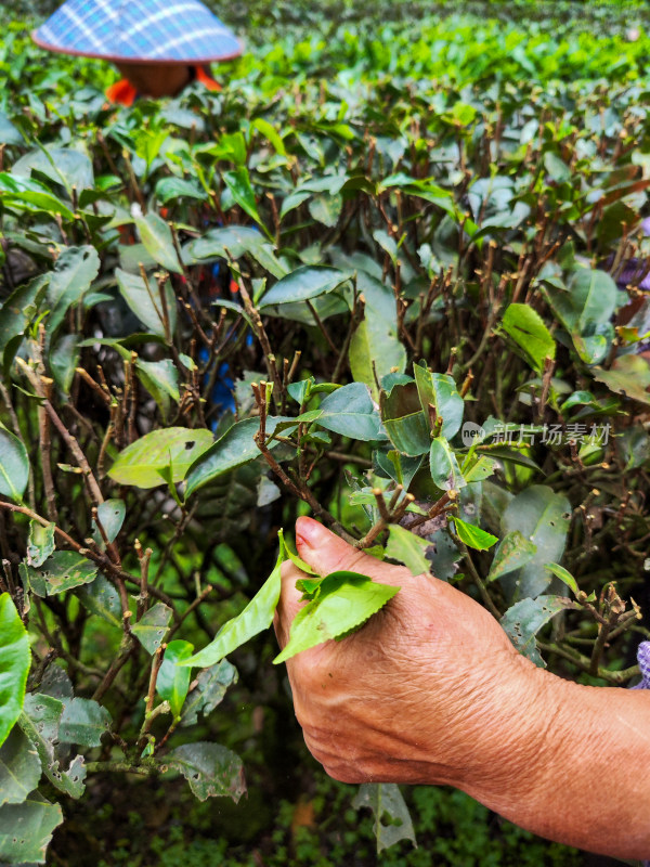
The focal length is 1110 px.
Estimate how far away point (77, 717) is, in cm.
51.8
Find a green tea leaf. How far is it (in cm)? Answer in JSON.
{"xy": [244, 620], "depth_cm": 45.4}
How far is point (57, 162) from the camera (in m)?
0.673
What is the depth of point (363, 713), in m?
0.481
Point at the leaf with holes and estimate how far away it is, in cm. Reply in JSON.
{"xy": [336, 610], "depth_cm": 43.3}
